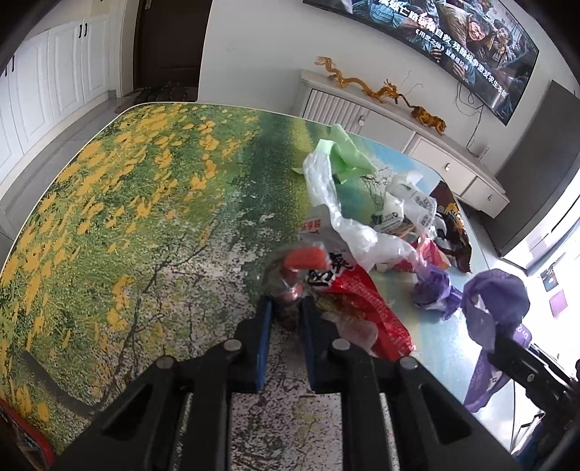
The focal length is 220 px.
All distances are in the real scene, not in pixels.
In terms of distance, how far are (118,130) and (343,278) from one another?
0.323 meters

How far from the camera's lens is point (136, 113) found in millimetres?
236

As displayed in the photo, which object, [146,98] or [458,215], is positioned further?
[146,98]

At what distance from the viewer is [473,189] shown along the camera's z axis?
1.106 m

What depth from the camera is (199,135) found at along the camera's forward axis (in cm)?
22.4

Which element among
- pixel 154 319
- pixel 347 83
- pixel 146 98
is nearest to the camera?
pixel 154 319

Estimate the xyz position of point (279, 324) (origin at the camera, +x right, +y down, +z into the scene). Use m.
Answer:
(-0.005, 0.048, 0.125)

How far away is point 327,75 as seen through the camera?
3.080 feet

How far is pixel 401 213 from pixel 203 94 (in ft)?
4.694

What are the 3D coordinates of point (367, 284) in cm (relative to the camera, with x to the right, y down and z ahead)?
(5.3, 2.7, 13.9)

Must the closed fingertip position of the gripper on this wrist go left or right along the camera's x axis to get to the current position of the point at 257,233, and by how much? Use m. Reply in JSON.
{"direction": "left", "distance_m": 0.021}

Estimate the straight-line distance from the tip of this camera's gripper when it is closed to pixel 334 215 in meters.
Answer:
0.062

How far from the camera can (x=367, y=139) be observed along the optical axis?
326mm

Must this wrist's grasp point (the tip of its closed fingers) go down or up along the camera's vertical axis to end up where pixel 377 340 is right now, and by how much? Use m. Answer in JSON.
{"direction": "down", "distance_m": 0.024}

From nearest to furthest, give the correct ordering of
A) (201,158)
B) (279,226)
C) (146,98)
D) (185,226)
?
(185,226), (279,226), (201,158), (146,98)

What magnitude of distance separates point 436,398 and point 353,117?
1.108m

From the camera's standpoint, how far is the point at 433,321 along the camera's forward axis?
0.153 metres

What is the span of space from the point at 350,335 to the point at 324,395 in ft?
0.133

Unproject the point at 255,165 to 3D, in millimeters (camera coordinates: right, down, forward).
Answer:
(-31, -78, 210)

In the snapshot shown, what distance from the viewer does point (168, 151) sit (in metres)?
0.197

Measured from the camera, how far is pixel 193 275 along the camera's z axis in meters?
0.131

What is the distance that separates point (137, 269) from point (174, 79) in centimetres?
210.6

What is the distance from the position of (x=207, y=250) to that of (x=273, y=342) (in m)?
0.073

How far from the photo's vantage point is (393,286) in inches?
6.48

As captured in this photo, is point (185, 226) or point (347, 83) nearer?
point (185, 226)

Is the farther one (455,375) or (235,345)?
(455,375)

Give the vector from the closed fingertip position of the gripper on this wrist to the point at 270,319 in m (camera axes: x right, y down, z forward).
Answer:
(-0.008, 0.000, -0.031)
